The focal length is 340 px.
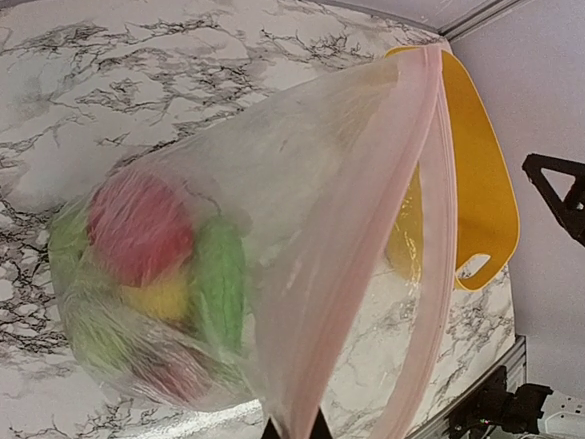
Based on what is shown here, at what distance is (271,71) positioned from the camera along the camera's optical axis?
0.407m

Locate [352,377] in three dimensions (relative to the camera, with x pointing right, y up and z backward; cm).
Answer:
(7.8, -20.4, -40.0)

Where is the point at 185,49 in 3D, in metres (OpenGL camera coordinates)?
(-0.128, 0.205, -0.358)

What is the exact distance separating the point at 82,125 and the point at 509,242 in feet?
1.875

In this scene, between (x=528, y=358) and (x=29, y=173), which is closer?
(x=29, y=173)

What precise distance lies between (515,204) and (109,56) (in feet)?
1.899

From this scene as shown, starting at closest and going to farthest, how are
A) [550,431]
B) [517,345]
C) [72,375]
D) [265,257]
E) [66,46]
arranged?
1. [265,257]
2. [72,375]
3. [66,46]
4. [550,431]
5. [517,345]

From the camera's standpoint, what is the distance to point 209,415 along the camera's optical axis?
12.28 inches

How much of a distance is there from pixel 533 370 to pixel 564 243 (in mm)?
319

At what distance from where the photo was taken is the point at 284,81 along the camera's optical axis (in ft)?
1.359

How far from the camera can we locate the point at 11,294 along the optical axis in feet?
0.795

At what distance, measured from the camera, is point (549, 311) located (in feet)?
1.872

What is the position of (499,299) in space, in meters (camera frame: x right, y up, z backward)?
(0.423, -0.161, -0.587)

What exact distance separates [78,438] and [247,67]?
1.532 feet

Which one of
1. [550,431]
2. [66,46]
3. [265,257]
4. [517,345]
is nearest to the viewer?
[265,257]

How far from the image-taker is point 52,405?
24.1 cm

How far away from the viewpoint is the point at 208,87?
0.366 metres

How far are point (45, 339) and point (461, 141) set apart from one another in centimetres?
60.3

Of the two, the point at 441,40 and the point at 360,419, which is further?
the point at 441,40

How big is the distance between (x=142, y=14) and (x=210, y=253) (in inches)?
13.81

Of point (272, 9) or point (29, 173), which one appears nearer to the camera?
point (29, 173)

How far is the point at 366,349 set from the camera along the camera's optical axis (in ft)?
1.365

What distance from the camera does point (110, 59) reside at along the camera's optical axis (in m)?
0.315
